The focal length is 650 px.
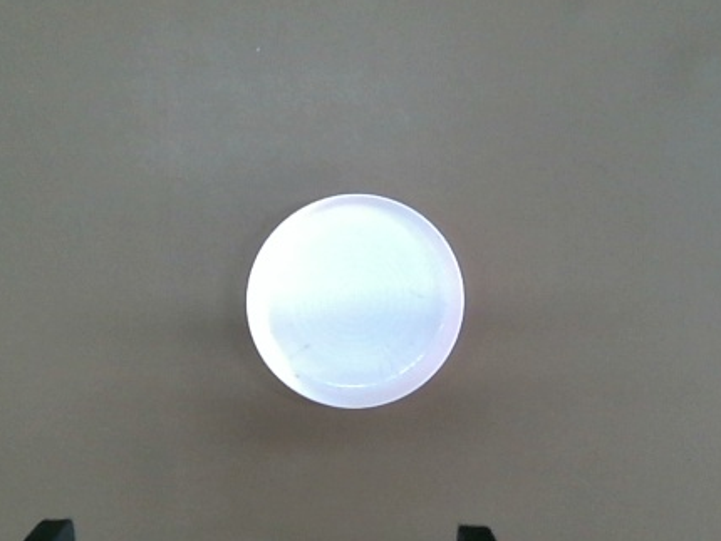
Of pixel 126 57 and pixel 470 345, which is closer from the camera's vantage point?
pixel 126 57

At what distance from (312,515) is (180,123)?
371mm

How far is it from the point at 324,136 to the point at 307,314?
0.153 meters

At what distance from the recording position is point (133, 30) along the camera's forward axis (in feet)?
1.744

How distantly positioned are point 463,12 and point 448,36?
0.073 ft

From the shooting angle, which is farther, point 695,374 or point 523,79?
point 695,374

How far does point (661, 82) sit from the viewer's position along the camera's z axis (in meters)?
0.572

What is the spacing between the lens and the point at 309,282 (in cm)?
56.5

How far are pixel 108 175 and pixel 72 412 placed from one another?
0.216 m

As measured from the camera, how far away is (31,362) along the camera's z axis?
21.85 inches

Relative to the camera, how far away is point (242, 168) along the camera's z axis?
0.552 m

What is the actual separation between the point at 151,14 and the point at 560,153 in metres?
0.362

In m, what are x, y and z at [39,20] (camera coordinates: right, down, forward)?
(-0.265, -0.206, 0.525)

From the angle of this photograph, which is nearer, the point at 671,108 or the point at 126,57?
the point at 126,57

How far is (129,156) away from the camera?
0.543 m

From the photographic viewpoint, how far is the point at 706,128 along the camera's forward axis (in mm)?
579

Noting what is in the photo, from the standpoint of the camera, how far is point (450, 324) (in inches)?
22.35

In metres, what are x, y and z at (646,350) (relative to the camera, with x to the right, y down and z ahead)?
(0.257, 0.073, 0.598)

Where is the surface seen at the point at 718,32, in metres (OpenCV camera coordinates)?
(0.297, -0.198, 0.571)

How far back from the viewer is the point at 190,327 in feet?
1.846

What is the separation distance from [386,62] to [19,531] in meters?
0.538
